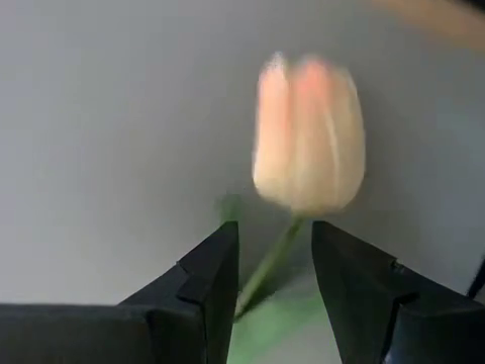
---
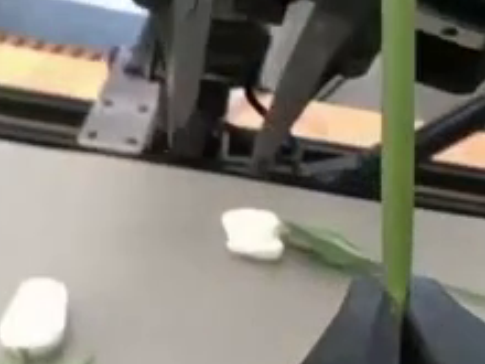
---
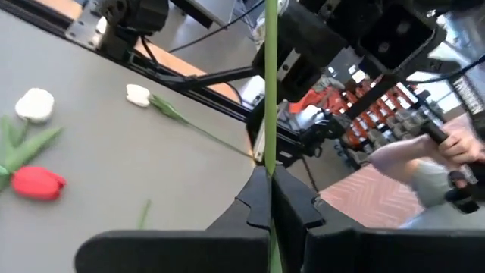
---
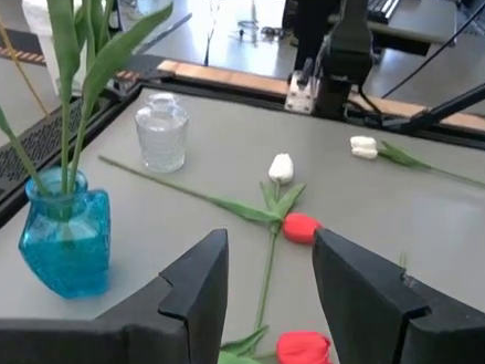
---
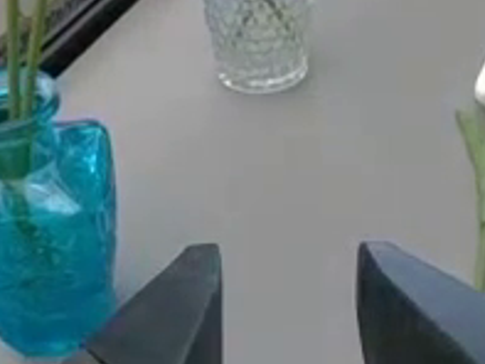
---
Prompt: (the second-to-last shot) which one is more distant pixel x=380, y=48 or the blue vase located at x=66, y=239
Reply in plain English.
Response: Pixel x=380, y=48, by depth.

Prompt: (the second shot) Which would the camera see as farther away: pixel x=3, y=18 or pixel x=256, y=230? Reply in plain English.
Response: Pixel x=3, y=18.

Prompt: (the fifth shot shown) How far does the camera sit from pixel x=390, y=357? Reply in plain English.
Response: Maybe 9.0 cm.

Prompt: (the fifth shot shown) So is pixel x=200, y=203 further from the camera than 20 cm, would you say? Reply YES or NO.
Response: YES.

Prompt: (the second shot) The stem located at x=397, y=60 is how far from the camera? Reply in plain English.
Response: It's 9.2 cm away.

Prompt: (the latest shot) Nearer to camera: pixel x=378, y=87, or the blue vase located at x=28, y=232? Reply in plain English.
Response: Should be the blue vase located at x=28, y=232.

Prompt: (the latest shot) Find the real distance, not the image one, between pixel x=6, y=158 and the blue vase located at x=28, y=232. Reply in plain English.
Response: Roughly 3.0 cm.

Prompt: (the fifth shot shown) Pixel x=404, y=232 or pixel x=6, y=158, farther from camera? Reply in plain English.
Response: Pixel x=404, y=232 is the more distant one.

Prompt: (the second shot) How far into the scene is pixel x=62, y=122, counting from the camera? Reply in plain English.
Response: About 60.4 cm from the camera.

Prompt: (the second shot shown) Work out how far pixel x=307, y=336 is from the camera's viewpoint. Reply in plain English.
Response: The camera is 45.9 cm from pixel x=307, y=336.

